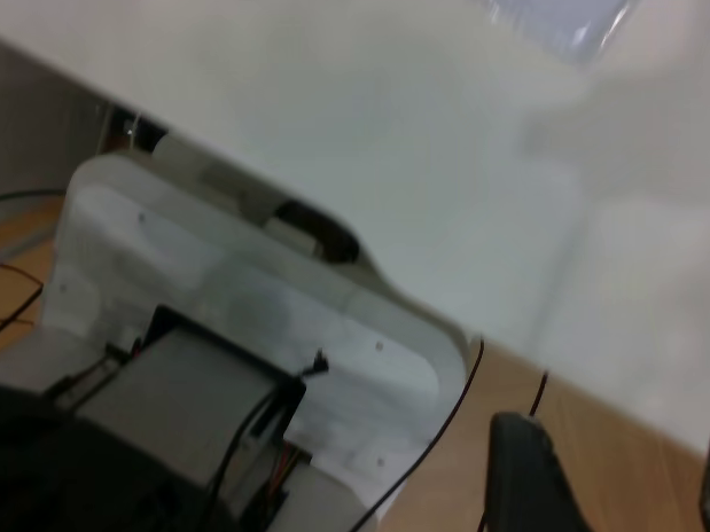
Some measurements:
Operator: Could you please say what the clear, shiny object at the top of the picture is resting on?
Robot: On the white surface.
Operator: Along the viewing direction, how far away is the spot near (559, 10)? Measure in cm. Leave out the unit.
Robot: 33.6
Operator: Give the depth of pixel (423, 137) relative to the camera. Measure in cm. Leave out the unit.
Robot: 38.0
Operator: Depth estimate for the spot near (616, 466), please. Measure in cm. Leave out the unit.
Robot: 132.2
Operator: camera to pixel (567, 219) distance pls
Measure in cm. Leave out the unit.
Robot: 37.6
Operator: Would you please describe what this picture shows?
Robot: A blurry view shows a white surface beside a pale, rounded casing with dark cables and a grey boxy part, with a light brown wood-like surface below.
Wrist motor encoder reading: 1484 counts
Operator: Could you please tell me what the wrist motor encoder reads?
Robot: The wrist motor encoder reads 1484 counts.
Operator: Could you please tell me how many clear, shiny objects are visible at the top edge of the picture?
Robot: There is one clear, shiny object at the top edge.
